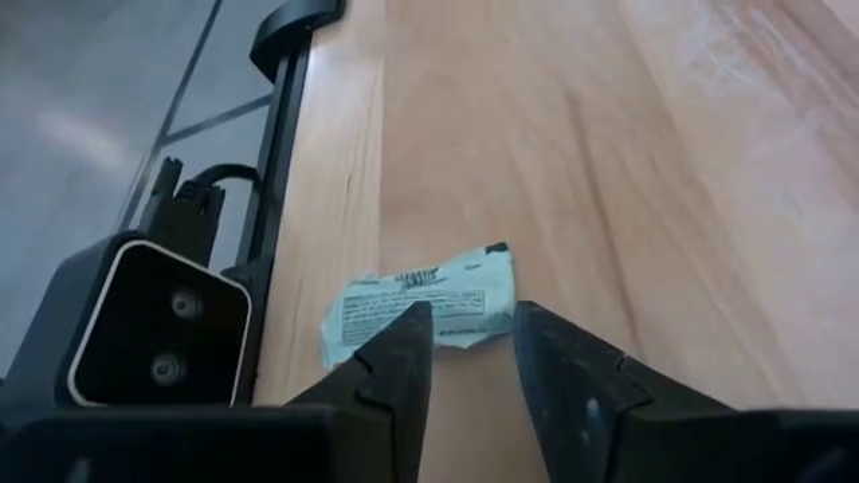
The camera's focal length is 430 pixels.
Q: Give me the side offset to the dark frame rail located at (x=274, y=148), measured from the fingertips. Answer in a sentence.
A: The left/right displacement of the dark frame rail located at (x=274, y=148) relative to the tool tip is 6.7 centimetres to the left.
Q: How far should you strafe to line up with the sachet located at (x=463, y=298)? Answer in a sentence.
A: With respect to the gripper tips, the lateral displacement of the sachet located at (x=463, y=298) is 0.3 centimetres to the left.
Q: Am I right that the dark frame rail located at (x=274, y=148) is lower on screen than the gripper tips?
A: No.
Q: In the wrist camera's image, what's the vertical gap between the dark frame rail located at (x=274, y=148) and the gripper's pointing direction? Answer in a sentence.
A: The gripper's vertical error to the dark frame rail located at (x=274, y=148), expressed in its own frame, is 3.3 centimetres up.
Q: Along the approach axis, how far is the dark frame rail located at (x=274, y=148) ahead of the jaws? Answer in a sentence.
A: Projected onto the approach axis, the distance from the fingertips to the dark frame rail located at (x=274, y=148) comes to 6.2 centimetres.
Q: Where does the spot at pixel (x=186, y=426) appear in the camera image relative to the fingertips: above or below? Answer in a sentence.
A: The spot at pixel (x=186, y=426) appears below the fingertips in the camera image.
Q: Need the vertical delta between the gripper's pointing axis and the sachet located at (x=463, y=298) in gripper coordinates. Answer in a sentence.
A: In the eye-in-hand camera, the up/down gap between the gripper's aim and the sachet located at (x=463, y=298) is 0.8 centimetres up.
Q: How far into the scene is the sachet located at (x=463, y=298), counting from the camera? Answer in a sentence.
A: The sachet located at (x=463, y=298) appears at a camera distance of 10.2 centimetres.
